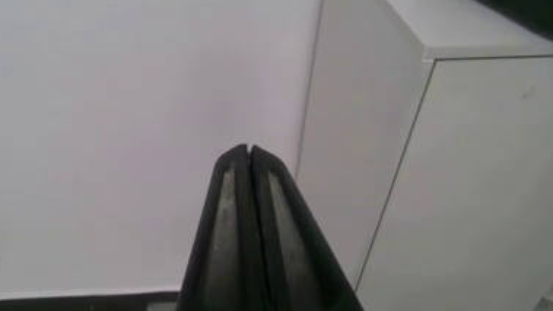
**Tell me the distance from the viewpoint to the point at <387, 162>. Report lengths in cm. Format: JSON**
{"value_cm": 38.8}

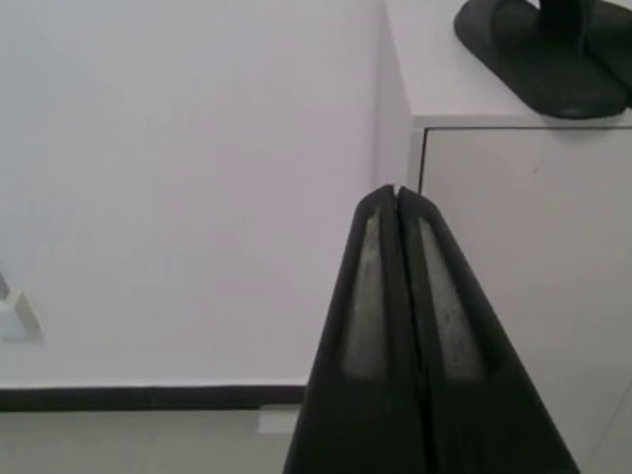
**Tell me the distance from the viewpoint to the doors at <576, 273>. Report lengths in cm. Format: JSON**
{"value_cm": 42.3}

